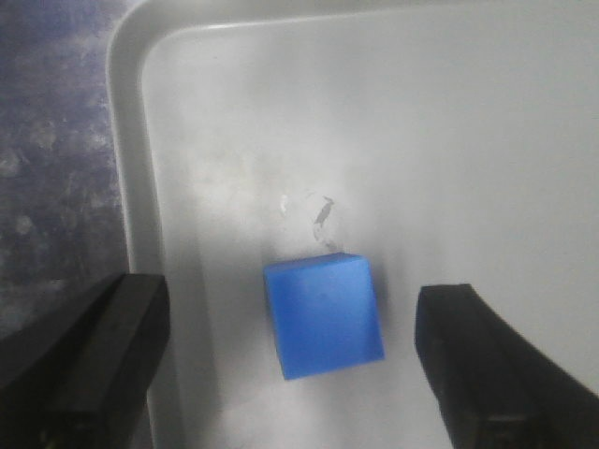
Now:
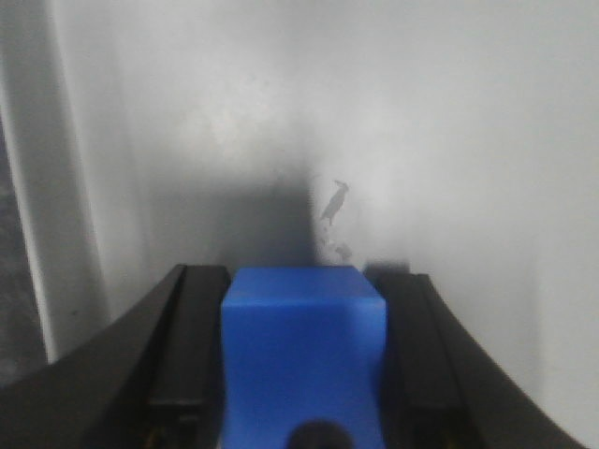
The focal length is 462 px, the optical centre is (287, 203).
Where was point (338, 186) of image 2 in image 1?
[326, 201]
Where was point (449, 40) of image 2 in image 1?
[396, 104]
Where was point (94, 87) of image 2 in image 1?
[165, 138]
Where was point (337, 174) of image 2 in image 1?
[325, 193]
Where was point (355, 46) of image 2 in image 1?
[334, 109]
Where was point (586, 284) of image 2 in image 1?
[502, 268]
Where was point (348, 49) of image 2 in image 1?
[329, 111]
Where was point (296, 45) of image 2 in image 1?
[295, 109]
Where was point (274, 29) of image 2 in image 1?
[281, 99]
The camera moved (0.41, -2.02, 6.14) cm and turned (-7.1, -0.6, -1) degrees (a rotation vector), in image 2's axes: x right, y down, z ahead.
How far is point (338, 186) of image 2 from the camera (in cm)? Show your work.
Match in image 1: (326, 201)
Lens distortion: small
Corrected for the turn = (326, 201) rotated by (7.1, 0.6, 1) degrees = (332, 144)
Parallax in y = 144 − 186 = -42 px
Pixels from centre = 144 − 203 = -59 px
Depth = (focal length × move down − pixels from centre × move ahead) ÷ parallax = (462 × (-2.02) − (-59) × 6.14) ÷ (-42) = (-933.24 − (-362.26)) ÷ (-42) = -570.98 ÷ (-42) = 13.6 cm
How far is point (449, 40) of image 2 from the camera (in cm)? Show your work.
Match in image 1: (396, 104)
Lens distortion: small
Corrected for the turn = (396, 104) rotated by (7.1, 0.6, 1) degrees = (407, 44)
Parallax in x = 407 − 449 = -42 px
Pixels from centre = 407 − 287 = 120 px
Depth = (focal length × move right − pixels from centre × move ahead) ÷ parallax = (462 × 0.41 − 120 × 6.14) ÷ (-42) = (189.42 − 736.8) ÷ (-42) = -547.38 ÷ (-42) = 13.0 cm
